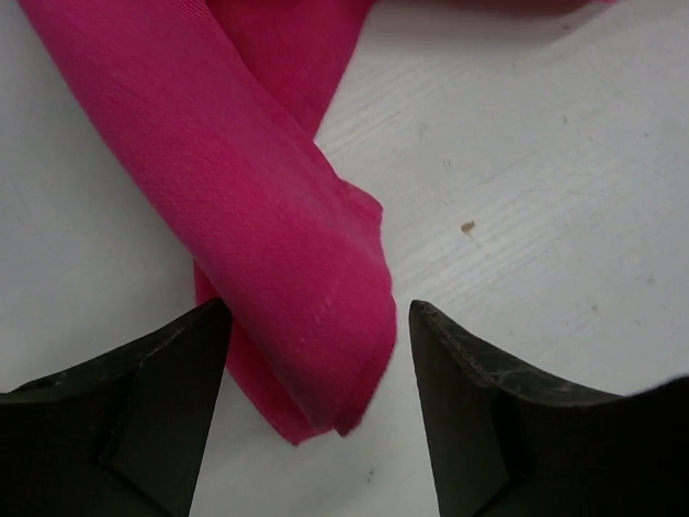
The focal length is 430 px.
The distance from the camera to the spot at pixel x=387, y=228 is 19 cm.
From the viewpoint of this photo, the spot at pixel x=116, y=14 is 11 cm away.
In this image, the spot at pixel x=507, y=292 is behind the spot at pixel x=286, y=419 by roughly 3 cm.
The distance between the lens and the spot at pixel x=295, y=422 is 17 cm.
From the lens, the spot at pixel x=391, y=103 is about 19 cm away.
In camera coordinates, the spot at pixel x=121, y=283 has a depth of 16 cm.
